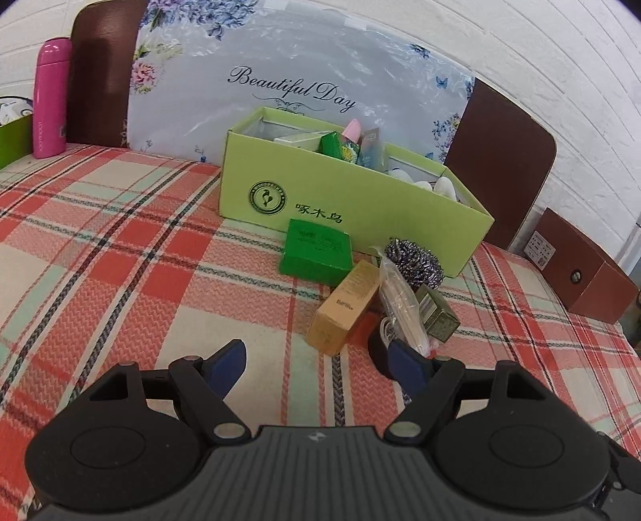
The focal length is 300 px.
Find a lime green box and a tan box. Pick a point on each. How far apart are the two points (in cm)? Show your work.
Lime green box: at (353, 209), depth ≈ 27.3 cm
Tan box: at (346, 307), depth ≈ 19.3 cm
Difference across the image ≈ 8.3 cm
Depth difference = 27.3 − 19.3 = 8.0 cm
Distance = √(difference across the image² + depth difference²) = √(8.3² + 8.0²) = 11.5 cm
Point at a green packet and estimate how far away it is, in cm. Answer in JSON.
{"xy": [316, 248], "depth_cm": 25.2}
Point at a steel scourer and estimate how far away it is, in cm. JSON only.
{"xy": [414, 260], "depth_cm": 26.0}
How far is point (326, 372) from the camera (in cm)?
18.5
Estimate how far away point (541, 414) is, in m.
0.054
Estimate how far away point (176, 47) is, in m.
0.285
